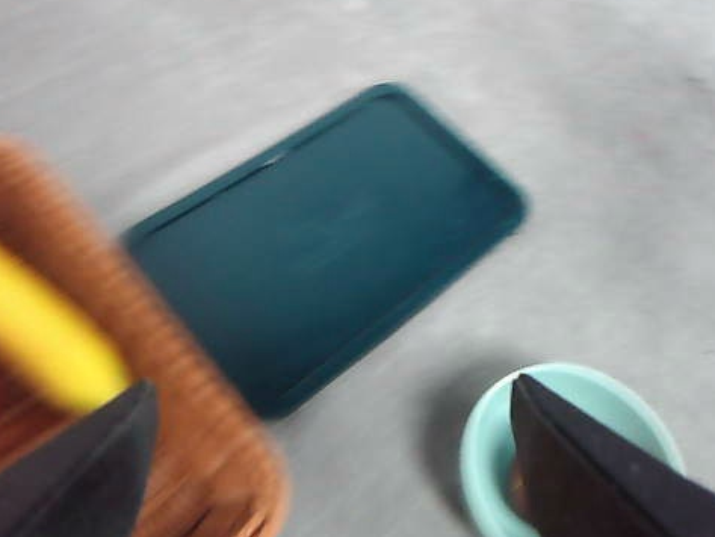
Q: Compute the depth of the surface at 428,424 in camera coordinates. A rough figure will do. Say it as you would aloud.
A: four hundred thirty-two millimetres
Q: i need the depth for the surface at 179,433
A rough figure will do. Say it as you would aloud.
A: three hundred seventy-nine millimetres
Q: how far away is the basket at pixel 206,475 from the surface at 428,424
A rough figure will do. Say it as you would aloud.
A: one hundred thirty-nine millimetres
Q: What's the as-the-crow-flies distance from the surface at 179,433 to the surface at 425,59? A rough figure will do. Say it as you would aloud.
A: three hundred seventy-two millimetres
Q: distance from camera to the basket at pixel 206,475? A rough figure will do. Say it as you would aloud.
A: three hundred seventy-five millimetres
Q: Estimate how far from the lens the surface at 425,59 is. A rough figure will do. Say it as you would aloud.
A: five hundred eighty-two millimetres
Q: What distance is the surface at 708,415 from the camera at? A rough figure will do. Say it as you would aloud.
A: four hundred sixty-seven millimetres
